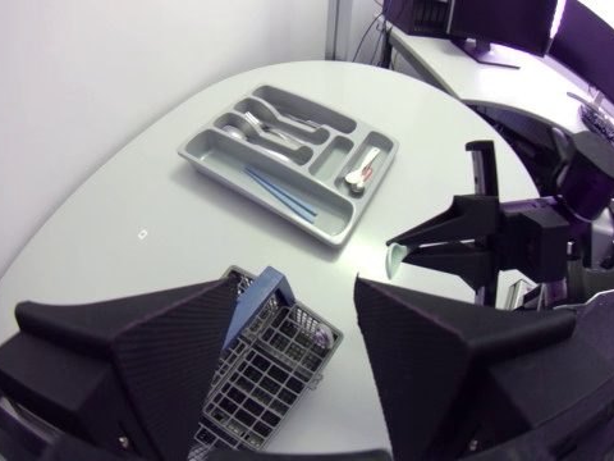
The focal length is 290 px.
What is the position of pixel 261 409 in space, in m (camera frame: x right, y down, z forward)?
(-0.044, 0.182, 0.252)

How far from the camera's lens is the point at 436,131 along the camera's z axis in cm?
63.7

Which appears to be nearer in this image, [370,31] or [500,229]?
[500,229]

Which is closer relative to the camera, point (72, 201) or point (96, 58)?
point (96, 58)

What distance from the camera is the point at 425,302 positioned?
68 mm

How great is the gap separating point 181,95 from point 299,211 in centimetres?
50.6

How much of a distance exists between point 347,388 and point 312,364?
129mm

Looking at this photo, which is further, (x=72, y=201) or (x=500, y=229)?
(x=72, y=201)

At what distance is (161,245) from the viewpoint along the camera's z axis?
1.521ft

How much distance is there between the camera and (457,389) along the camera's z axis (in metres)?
0.044

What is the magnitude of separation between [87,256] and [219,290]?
0.530 metres

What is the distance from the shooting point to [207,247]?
466 millimetres

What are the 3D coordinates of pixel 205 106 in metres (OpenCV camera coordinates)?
(-0.263, -0.316, 0.667)

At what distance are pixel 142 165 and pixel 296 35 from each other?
0.773m

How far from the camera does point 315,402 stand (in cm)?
34.8

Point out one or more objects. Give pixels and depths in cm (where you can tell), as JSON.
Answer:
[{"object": "basket", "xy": [273, 365], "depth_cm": 26.8}, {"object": "organizer", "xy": [212, 167]}]

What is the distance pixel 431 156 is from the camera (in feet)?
1.931

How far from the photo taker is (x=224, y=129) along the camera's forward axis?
569mm
